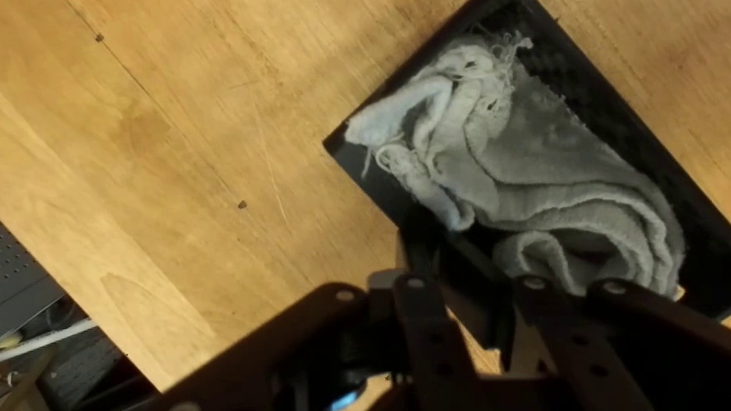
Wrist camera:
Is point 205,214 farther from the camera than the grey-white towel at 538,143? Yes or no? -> Yes
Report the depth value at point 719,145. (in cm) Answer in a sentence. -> By my estimate, point 719,145 is 28.4 cm from the camera.
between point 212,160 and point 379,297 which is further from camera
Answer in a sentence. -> Depth comparison of point 212,160 and point 379,297: the farther is point 212,160.
